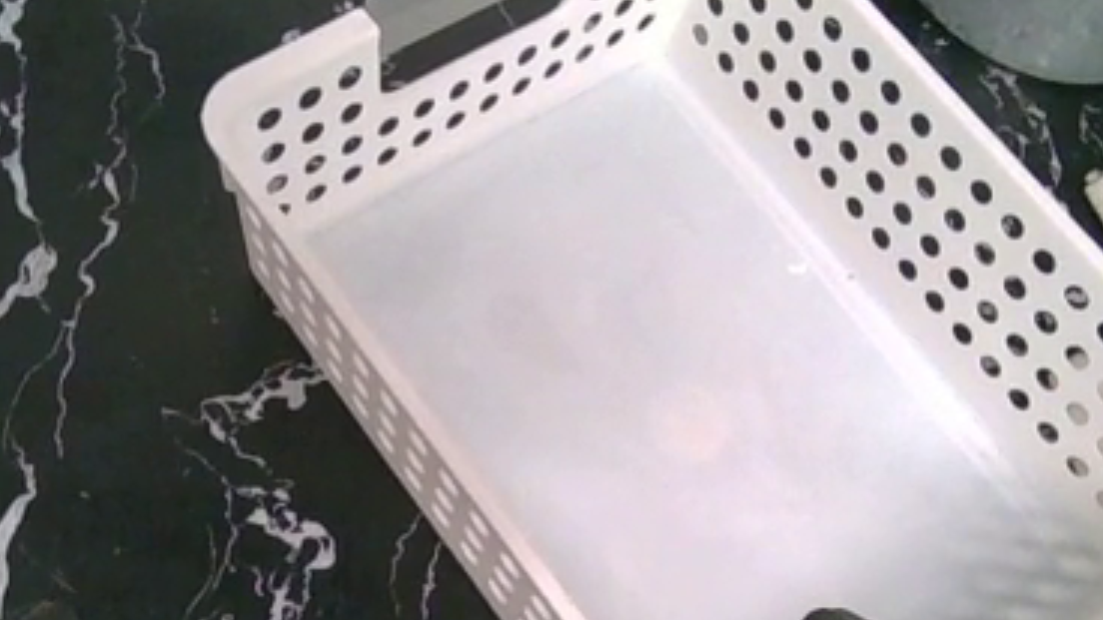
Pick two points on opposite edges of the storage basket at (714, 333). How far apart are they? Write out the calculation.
Real size ≈ 21.0 cm
Edges: (472, 574), (1010, 159)
Size in pixels = √((1010 − 472)² + (574 − 159)²) = 679 px
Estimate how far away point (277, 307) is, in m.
0.41
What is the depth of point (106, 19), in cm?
44.5
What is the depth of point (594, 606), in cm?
38.1
